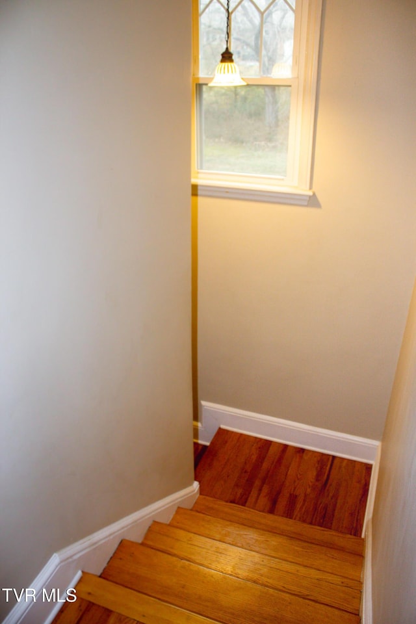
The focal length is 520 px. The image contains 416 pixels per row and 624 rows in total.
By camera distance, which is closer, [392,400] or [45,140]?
[45,140]

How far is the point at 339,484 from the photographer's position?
128 inches

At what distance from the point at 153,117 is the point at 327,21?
3.85 feet

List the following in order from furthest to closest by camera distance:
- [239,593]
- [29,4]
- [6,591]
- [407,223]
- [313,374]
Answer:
[313,374], [407,223], [239,593], [6,591], [29,4]

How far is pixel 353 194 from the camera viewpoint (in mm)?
2750

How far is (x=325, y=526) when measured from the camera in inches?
117

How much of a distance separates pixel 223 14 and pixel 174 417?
7.03 feet

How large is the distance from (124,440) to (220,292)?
4.36 feet

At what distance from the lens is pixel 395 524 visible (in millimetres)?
1760

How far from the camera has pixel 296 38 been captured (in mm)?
2629

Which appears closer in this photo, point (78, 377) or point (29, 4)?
point (29, 4)

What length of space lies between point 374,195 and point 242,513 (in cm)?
193

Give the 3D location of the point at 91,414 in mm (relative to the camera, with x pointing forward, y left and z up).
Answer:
(2031, 458, -402)

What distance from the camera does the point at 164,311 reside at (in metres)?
2.35

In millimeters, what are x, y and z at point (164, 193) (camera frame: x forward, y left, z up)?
(2148, 182, 493)

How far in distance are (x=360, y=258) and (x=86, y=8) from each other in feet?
6.20

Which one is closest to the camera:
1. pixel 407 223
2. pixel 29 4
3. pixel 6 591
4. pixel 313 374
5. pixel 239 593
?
pixel 29 4

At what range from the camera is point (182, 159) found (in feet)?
7.28

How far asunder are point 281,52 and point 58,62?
158cm

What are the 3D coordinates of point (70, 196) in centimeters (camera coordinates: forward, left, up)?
(166, 44, 37)

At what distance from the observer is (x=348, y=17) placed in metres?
2.46

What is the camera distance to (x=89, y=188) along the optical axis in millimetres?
1735

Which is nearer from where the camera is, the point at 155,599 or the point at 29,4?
the point at 29,4
